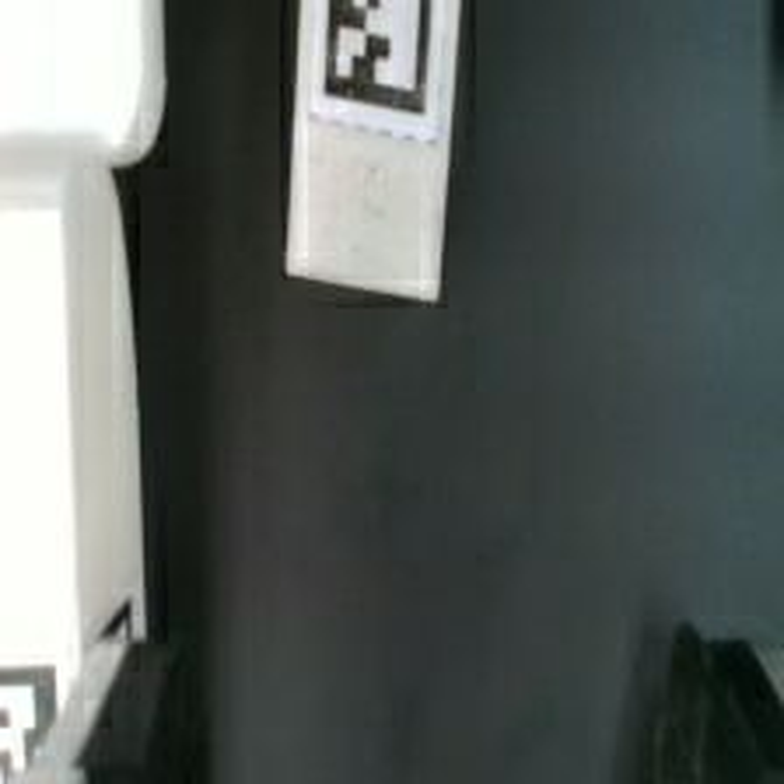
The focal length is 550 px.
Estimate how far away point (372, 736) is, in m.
0.146
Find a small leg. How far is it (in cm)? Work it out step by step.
Location: (376, 159)
Opposite edges: (291, 142), (448, 151)
Apparent size = sqrt((448 - 291)^2 + (151 - 142)^2) = 157 px
Physical size: about 3.1 cm
Distance = focal length * physical size / apparent size = 550 * 3.1 / 157 = 10.9 cm
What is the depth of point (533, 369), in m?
0.141
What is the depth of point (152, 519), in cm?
14.2
